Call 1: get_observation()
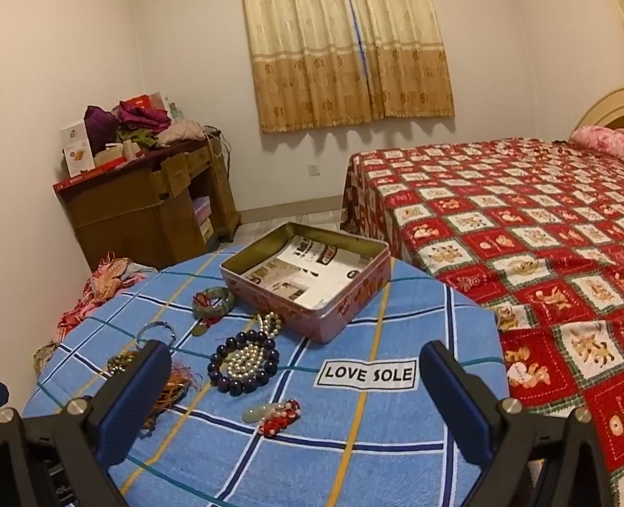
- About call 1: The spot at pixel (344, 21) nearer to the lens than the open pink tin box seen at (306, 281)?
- No.
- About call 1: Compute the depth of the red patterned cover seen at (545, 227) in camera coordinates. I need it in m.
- 0.456 m.
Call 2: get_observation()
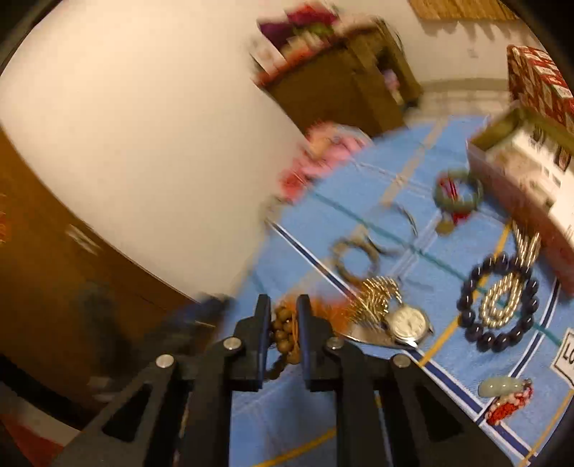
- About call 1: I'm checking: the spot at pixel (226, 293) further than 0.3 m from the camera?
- Yes.
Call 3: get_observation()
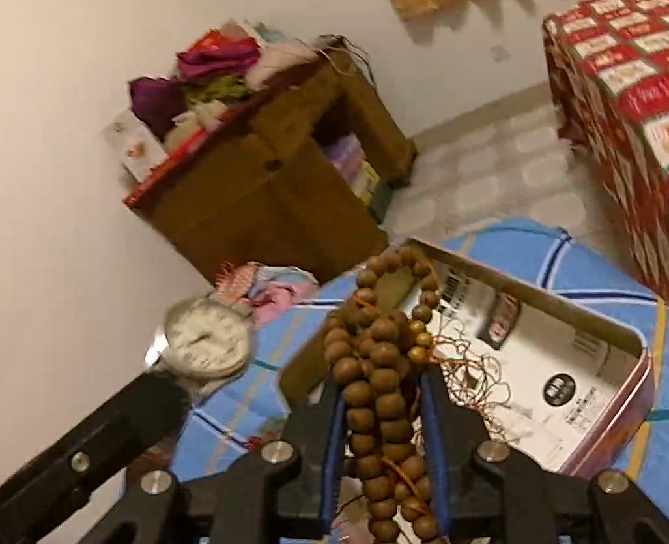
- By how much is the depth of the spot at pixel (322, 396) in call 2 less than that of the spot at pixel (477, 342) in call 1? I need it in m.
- 0.088 m.
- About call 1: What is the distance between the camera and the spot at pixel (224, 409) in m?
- 0.251 m.
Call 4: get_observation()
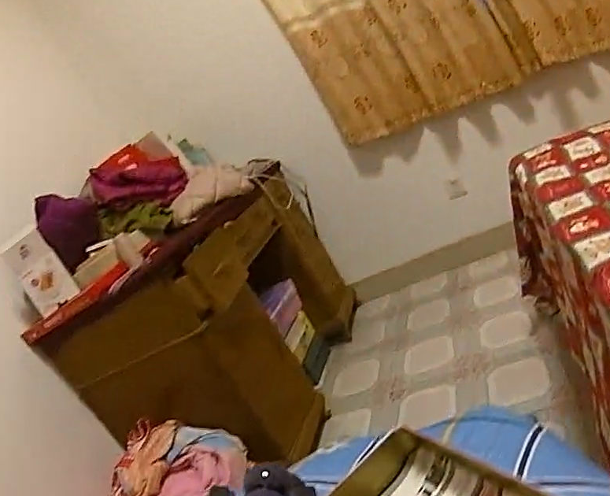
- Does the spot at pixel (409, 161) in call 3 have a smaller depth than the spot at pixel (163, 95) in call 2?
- No.
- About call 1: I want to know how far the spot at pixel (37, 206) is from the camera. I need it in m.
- 0.916 m.
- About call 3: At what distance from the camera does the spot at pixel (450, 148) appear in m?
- 1.971 m.
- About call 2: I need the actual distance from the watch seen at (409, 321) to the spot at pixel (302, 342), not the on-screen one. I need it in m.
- 0.123 m.
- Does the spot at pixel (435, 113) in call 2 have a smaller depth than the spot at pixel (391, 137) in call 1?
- Yes.
